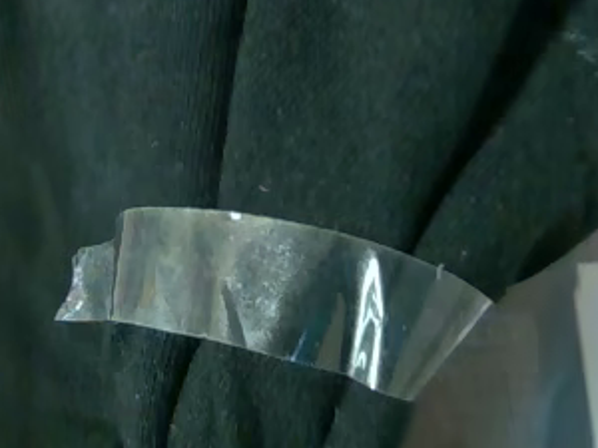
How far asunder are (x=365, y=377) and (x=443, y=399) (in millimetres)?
92

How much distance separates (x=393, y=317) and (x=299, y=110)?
0.028m

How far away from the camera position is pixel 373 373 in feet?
0.256

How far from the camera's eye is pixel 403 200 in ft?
0.259

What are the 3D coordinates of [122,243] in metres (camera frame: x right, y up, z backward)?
(-0.025, -0.003, -0.089)

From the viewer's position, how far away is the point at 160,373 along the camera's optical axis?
81 millimetres

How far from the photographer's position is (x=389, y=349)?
0.078 meters

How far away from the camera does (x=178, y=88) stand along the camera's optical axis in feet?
0.287

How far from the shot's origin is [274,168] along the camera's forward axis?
80mm

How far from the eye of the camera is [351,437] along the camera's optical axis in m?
0.076

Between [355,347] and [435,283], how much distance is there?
1.2cm

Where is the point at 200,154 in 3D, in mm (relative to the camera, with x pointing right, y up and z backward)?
(-13, 9, -86)

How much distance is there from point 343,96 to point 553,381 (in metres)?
0.113

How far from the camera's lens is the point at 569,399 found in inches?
6.37

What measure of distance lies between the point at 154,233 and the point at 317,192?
23mm

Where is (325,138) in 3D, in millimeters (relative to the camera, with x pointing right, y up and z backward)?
(3, 11, -80)

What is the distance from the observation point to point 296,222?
0.262ft
